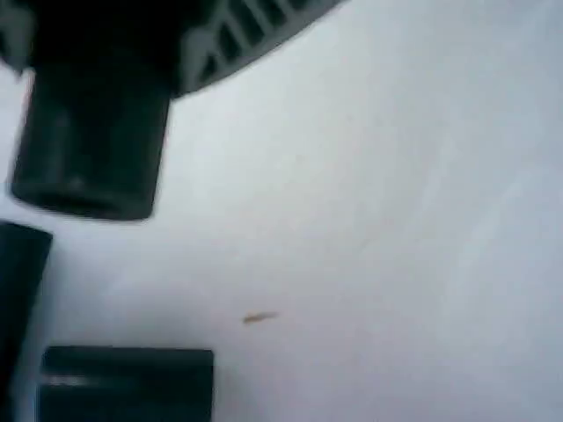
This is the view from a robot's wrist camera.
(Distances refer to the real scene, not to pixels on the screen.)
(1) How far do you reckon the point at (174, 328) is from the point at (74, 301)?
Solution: Just about 55 millimetres.
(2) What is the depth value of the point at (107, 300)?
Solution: Close to 214 millimetres.
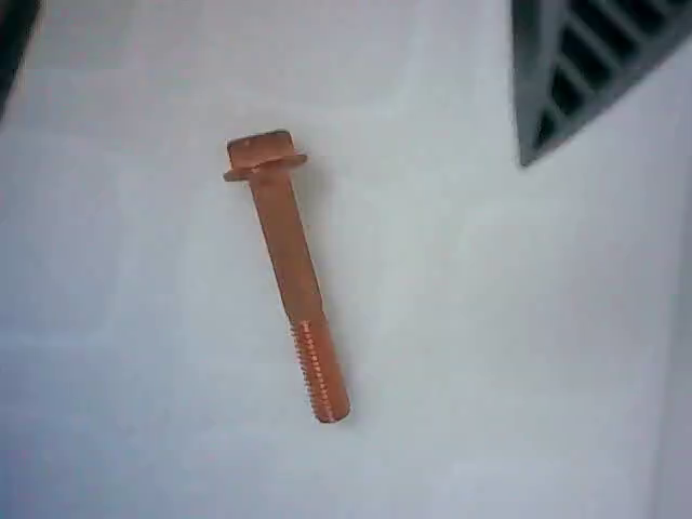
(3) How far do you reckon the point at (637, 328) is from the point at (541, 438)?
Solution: Just about 73 millimetres.
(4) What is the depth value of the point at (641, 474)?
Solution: Close to 233 millimetres.
